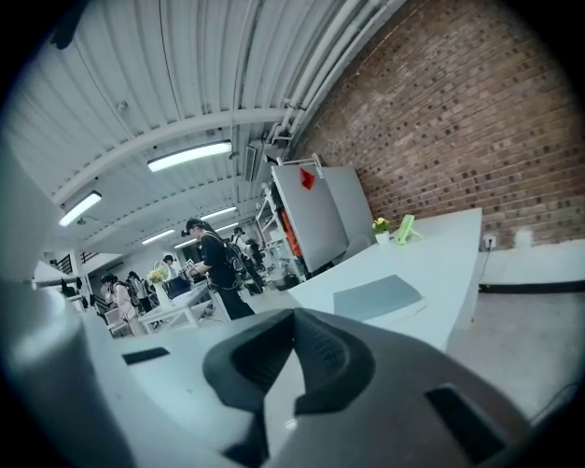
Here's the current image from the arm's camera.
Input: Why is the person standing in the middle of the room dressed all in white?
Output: That person is actually wearing dark clothing, not white.
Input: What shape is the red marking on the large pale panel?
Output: A diamond-like shape
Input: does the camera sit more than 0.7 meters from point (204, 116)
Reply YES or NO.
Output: YES
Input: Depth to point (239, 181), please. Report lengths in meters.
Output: Roughly 3.71 meters
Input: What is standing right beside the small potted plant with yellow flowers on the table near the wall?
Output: A bright green stand-like object
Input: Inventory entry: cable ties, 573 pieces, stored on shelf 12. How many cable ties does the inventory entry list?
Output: The entry lists 573 pieces of cable ties.
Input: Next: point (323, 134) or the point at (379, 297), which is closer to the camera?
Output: The point at (379, 297)
